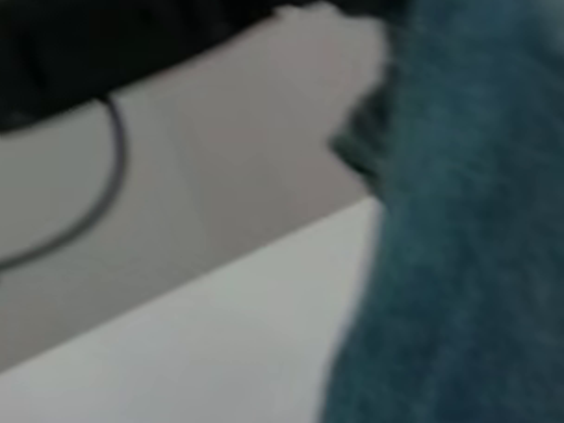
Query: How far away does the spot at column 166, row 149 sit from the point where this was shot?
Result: 115.6 centimeters.
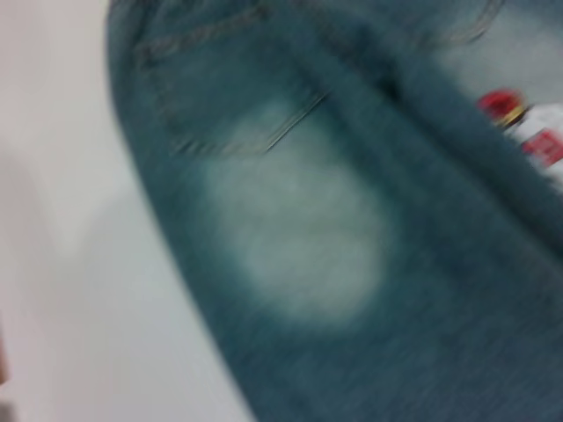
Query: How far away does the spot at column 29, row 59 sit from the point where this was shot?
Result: 44.6 centimeters.
